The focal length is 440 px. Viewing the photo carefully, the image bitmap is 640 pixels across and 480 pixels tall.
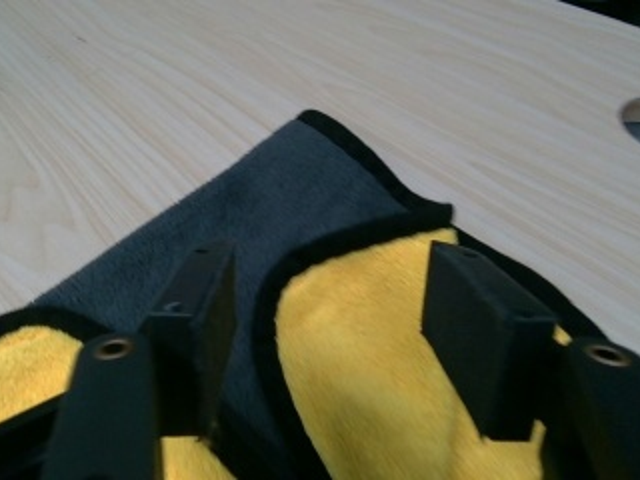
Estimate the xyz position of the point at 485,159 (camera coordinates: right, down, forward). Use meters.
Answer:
(0.085, -0.042, 0.231)

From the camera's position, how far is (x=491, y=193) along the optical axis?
0.22 metres

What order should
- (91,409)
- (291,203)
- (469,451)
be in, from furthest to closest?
(291,203), (469,451), (91,409)

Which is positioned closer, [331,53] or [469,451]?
[469,451]

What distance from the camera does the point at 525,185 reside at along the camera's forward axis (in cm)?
22.1

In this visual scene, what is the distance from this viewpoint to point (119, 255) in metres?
0.18

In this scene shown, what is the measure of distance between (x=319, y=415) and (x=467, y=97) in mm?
201

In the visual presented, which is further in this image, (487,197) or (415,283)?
(487,197)

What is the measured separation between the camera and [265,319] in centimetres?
16.4

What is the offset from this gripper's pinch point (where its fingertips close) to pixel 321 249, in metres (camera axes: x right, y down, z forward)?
(0.000, -0.003, 0.065)

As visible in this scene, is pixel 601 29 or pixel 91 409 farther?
pixel 601 29

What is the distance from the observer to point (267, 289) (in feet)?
0.56

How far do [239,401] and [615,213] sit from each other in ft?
0.62

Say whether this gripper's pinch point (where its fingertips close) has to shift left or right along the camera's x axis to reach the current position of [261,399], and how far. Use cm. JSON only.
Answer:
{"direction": "left", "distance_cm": 2.1}

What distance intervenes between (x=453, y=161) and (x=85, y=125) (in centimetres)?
20.8

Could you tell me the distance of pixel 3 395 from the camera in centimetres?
14.4

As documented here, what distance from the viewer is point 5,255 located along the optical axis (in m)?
0.19

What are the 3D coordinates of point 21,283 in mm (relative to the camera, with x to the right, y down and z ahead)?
(-134, 19, 184)

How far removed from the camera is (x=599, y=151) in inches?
9.23

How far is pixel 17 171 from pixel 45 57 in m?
0.11

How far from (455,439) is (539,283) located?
77 millimetres

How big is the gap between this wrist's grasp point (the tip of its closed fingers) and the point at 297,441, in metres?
0.07

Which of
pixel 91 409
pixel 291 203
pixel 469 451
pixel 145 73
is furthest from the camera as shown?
pixel 145 73

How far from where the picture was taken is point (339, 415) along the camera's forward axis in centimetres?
14.8

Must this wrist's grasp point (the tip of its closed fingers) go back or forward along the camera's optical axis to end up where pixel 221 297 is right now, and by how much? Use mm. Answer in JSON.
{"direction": "back", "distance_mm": 27}

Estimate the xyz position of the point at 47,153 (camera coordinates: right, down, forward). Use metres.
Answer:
(-0.153, -0.049, 0.232)

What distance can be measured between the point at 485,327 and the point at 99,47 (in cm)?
31.8
